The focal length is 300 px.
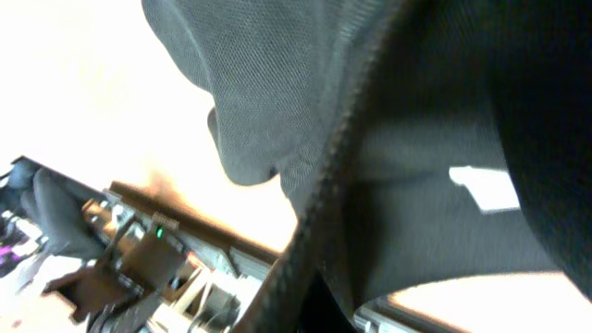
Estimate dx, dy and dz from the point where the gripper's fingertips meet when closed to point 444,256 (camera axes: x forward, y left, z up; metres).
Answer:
(0.082, -0.090, -0.019)

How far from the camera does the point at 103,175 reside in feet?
1.533

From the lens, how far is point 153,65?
0.227 metres

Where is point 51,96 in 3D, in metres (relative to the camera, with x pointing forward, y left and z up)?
(0.367, 0.299, 0.085)

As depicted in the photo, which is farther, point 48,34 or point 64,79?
point 64,79

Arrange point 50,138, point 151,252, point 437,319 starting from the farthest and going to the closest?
1. point 50,138
2. point 151,252
3. point 437,319

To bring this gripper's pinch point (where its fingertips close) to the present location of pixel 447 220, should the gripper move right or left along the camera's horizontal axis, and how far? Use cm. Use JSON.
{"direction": "right", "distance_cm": 8.6}

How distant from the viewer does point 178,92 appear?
0.232m

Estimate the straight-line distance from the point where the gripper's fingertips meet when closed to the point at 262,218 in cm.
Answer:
20.3

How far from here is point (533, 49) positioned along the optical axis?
0.342 feet

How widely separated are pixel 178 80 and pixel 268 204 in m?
0.128

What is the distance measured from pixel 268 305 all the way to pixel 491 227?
14.9 centimetres

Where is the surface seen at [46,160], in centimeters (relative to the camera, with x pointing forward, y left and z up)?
(59.6, 49.4, 0.9)

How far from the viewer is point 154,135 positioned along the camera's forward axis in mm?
297

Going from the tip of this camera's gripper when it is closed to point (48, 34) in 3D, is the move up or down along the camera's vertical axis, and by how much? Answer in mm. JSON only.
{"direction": "up", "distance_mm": 156}

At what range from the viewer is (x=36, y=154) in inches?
23.67

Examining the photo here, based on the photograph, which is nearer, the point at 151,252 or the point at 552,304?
the point at 552,304

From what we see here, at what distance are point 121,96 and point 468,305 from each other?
343 millimetres

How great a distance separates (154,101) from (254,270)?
21.0 cm

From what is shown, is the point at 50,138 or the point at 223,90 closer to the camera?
the point at 223,90

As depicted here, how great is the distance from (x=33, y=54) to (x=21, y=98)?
0.162 meters

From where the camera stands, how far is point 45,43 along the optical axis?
0.942 ft

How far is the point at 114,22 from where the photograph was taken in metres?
0.217

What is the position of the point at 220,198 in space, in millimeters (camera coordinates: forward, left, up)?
(314, 76, -35)

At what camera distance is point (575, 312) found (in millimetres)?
177

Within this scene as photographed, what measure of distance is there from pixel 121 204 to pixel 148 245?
96 millimetres

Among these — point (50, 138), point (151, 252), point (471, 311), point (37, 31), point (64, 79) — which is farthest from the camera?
point (50, 138)
